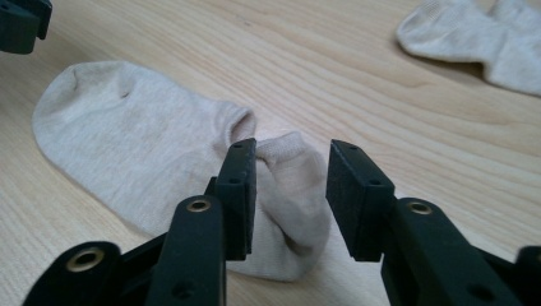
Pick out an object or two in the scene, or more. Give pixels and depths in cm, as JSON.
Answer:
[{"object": "sock", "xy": [126, 134], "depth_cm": 15.6}]

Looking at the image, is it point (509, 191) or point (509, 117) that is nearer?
point (509, 191)

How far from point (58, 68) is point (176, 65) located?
3.25 inches

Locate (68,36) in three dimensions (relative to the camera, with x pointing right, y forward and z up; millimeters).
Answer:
(-155, 211, 89)

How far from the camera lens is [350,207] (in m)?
0.08

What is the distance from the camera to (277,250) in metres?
0.12

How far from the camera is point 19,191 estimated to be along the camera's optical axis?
138 millimetres

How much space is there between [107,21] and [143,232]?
18.7 centimetres

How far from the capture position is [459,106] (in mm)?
166

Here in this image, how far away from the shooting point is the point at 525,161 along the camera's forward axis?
0.14m

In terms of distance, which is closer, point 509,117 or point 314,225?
point 314,225

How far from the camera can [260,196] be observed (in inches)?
4.54

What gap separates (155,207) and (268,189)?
0.06 metres

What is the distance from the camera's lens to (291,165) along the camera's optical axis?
13.5 centimetres

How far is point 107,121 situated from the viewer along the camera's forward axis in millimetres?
162

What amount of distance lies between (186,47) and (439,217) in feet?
0.63

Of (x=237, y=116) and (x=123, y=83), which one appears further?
(x=123, y=83)

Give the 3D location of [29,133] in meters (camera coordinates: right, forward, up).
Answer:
(-0.139, 0.159, 0.011)
